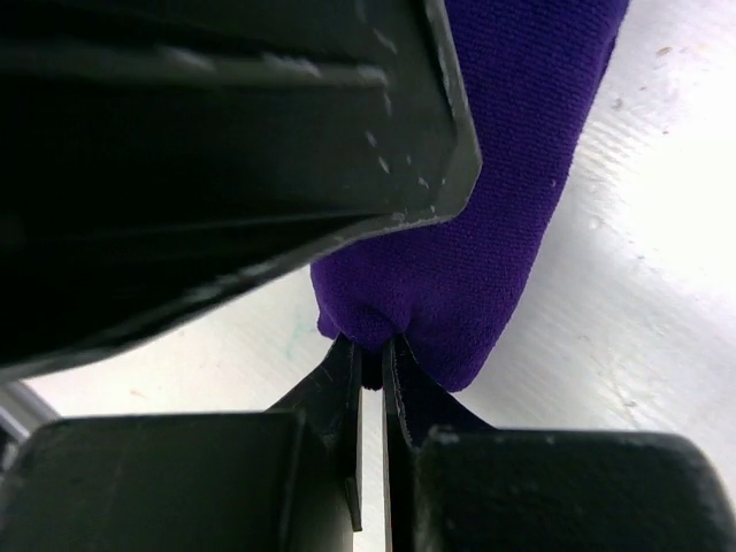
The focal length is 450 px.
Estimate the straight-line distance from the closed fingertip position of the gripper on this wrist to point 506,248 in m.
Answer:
0.052

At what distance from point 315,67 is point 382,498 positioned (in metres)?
0.198

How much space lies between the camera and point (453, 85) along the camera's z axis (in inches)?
2.69

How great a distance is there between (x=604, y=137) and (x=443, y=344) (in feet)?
0.282

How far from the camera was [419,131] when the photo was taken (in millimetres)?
68

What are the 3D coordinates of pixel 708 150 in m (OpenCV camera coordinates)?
(0.103, -0.041, 0.138)

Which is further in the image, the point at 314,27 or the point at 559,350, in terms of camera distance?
the point at 559,350

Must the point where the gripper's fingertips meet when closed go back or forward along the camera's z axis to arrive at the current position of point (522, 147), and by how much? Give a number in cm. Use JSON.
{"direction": "back", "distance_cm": 3.6}

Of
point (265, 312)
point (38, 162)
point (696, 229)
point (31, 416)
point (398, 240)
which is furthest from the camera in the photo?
point (31, 416)

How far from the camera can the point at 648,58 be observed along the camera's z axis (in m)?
0.138

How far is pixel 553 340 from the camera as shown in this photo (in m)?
0.166

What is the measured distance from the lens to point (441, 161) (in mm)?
76

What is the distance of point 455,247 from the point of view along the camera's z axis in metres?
0.123

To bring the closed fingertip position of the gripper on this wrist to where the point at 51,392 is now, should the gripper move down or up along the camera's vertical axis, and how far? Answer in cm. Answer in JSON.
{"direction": "down", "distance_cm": 4.8}

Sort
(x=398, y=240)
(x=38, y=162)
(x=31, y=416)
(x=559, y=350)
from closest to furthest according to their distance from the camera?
1. (x=38, y=162)
2. (x=398, y=240)
3. (x=559, y=350)
4. (x=31, y=416)

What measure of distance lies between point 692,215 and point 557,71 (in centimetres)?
7.5

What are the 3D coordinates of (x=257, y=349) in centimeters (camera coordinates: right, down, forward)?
(-5.6, 3.1, 21.1)

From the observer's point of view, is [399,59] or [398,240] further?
[398,240]

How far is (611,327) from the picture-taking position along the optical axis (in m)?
0.158

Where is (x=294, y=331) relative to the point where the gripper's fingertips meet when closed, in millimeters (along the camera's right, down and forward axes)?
(-35, 4, 53)

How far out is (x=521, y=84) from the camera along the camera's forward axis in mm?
107

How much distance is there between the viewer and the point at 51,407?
0.272 metres

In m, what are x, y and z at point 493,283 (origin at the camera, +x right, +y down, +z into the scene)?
(0.034, 0.000, 0.130)

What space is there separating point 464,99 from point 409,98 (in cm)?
1.3

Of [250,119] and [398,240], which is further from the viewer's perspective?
[398,240]

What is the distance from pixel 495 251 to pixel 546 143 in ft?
0.101

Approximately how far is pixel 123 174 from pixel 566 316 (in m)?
0.153
